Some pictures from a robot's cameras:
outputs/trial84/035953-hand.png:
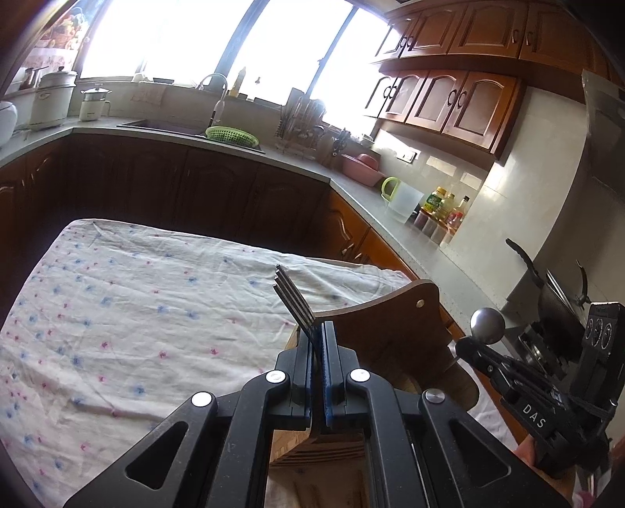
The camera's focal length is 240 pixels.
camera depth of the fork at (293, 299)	0.106 metres
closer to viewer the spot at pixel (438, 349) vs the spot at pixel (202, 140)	The spot at pixel (438, 349)
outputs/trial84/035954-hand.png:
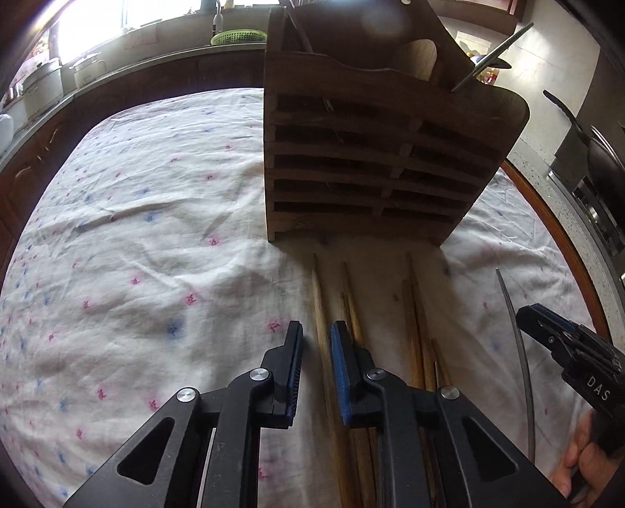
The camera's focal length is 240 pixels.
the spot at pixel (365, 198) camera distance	0.147 metres
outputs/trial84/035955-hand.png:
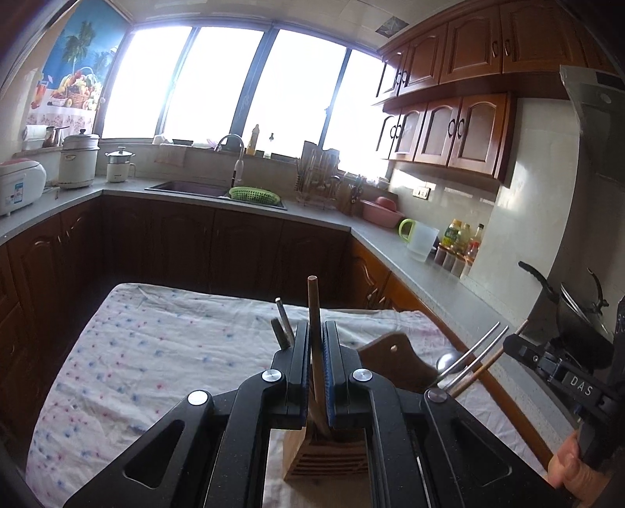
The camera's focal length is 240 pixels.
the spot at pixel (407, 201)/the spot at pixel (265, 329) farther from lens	The spot at pixel (407, 201)
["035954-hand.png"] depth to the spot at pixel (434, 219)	0.167 metres
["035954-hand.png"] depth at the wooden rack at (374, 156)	0.120 metres
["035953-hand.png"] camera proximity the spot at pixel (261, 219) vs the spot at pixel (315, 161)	The spot at pixel (261, 219)
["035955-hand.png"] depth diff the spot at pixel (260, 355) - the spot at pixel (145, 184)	-0.845 metres
